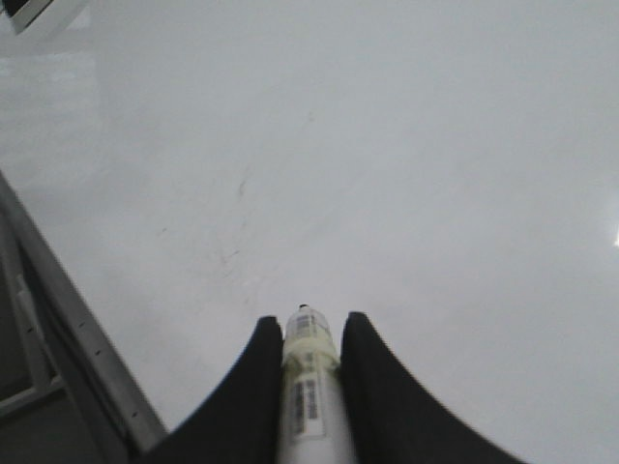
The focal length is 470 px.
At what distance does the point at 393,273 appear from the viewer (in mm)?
283

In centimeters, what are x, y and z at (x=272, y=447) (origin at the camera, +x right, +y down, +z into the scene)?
(-0.7, 3.8, 8.1)

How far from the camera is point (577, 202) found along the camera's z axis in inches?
9.96

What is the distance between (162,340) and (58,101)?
1.166ft

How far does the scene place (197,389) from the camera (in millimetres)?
309

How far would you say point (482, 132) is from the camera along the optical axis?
0.292 meters

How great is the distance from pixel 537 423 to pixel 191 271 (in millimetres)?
241

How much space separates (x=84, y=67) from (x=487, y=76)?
45.6 cm

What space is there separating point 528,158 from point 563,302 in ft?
0.277

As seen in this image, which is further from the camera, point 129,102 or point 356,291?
point 129,102

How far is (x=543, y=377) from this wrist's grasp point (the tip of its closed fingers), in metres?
0.163

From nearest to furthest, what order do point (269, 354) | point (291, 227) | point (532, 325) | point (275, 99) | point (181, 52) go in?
point (269, 354) < point (532, 325) < point (291, 227) < point (275, 99) < point (181, 52)

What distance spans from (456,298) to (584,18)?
0.190 metres

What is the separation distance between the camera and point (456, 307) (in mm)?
259

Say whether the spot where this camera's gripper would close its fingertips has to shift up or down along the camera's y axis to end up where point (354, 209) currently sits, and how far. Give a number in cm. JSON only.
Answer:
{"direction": "up", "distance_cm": 4.0}

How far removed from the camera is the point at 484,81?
1.000 feet

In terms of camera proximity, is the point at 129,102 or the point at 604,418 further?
the point at 129,102

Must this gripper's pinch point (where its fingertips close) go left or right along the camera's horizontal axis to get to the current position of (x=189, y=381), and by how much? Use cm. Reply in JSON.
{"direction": "left", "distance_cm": 8.3}

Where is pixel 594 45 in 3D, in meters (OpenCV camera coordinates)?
(0.166, -0.104, 0.282)

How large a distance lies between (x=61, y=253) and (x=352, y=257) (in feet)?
0.919

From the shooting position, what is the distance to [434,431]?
0.068 meters

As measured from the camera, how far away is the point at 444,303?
0.863 ft

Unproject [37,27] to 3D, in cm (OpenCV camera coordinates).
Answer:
(-38.0, -26.8, 65.7)

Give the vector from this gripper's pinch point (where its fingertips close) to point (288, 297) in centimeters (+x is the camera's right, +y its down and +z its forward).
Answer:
(-1.7, 1.7, 19.0)

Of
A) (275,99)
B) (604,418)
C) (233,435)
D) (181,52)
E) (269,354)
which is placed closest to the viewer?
(233,435)

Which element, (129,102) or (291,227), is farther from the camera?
(129,102)

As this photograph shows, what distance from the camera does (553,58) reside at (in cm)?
29.0
